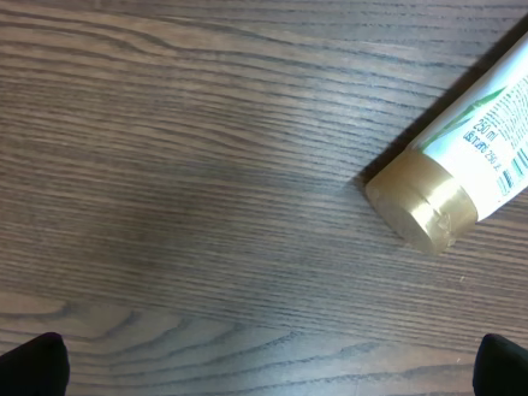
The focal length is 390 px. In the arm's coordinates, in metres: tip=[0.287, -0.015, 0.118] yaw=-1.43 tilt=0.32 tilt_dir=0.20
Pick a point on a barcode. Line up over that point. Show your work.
Barcode: pixel (512, 175)
Going straight down, the gripper lands at: (268, 246)
Error right in the picture ≈ 0.109 m
Error up in the picture ≈ 0.043 m
Picture right, in the arm's axes = (cos(yaw), sin(yaw)) = (cos(-1.43), sin(-1.43)) = (0.140, -0.990)
Picture up, in the arm's axes = (-sin(yaw), cos(yaw)) = (0.990, 0.140)
Move = error right × picture right + error up × picture up = 0.109 × (0.140, -0.990) + 0.043 × (0.990, 0.140) = (0.058, -0.102) m
New position = tip + move = (0.287, -0.015) + (0.058, -0.102) = (0.345, -0.117) m
Distance to move = √(0.058² + (-0.102)²) = 0.117 m
Lined up before moving (within 0.02 m)? 0.117 ≥ 0.02, so no
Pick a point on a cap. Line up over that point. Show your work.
Cap: pixel (420, 198)
Going straight down, the gripper lands at: (268, 246)
Error right in the picture ≈ 0.067 m
Error up in the picture ≈ 0.033 m
Picture right, in the arm's axes = (cos(yaw), sin(yaw)) = (cos(-1.43), sin(-1.43)) = (0.140, -0.990)
Picture up, in the arm's axes = (-sin(yaw), cos(yaw)) = (0.990, 0.140)
Move = error right × picture right + error up × picture up = 0.067 × (0.140, -0.990) + 0.033 × (0.990, 0.140) = (0.042, -0.062) m
New position = tip + move = (0.287, -0.015) + (0.042, -0.062) = (0.329, -0.077) m
Distance to move = √(0.042² + (-0.062)²) = 0.075 m
Lined up before moving (within 0.02 m)? 0.075 ≥ 0.02, so no
